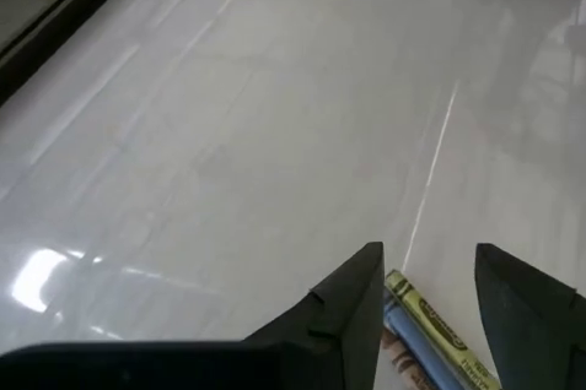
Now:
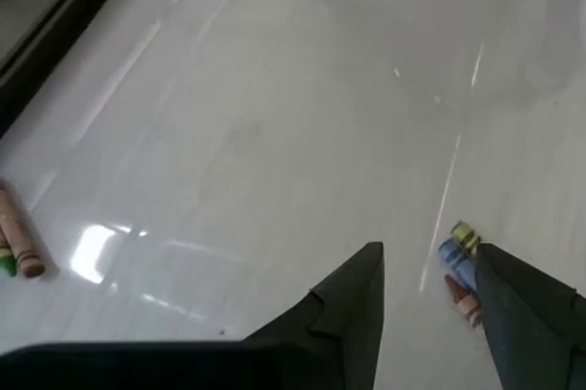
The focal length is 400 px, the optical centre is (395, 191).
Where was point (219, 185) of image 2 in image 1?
[181, 213]
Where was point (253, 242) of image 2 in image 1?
[211, 272]
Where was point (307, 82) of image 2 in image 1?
[278, 116]
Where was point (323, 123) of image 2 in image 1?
[291, 156]
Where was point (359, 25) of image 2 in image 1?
[332, 64]
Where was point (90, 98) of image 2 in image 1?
[55, 118]
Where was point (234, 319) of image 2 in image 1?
hidden
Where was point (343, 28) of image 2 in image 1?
[317, 66]
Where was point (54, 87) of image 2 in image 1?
[18, 104]
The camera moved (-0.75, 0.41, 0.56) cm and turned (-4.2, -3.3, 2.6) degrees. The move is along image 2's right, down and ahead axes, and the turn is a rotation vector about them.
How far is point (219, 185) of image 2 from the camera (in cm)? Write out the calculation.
In image 1: (181, 213)
Lens distortion: small
With the camera's turn undone = (181, 213) rotated by (4.2, 3.3, -2.6) degrees = (211, 192)
Parallax in x = 211 - 219 = -8 px, too small to triangulate
Depth ≈ 21.5 cm
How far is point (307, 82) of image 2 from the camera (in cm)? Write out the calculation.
In image 1: (278, 116)
Lens distortion: small
With the camera's turn undone = (278, 116) rotated by (4.2, 3.3, -2.6) degrees = (297, 91)
Parallax in x = 297 - 307 = -10 px
Pixels from centre = 297 - 395 = -98 px
Depth = (focal length * move right - pixels from centre * move ahead) / parallax = (400 * (-0.75) - (-98) * 0.56) / (-10) = (-300 - (-54.88)) / (-10) = -245.12 / (-10) = 24.5 cm
